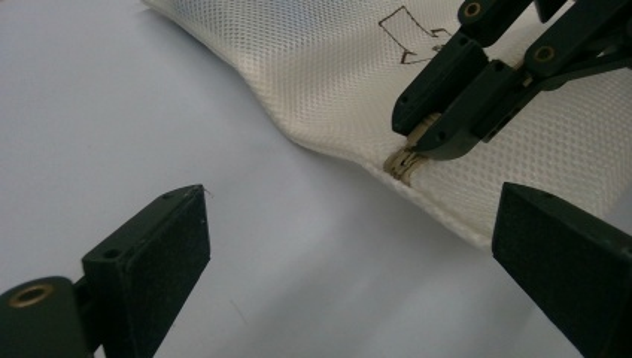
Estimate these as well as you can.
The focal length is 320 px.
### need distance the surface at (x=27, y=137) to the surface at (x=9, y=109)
1.4 inches.

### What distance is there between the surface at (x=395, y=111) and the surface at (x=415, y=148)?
0.7 inches.

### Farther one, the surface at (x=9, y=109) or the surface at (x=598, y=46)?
The surface at (x=9, y=109).

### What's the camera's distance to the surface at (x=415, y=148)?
4.7 inches.

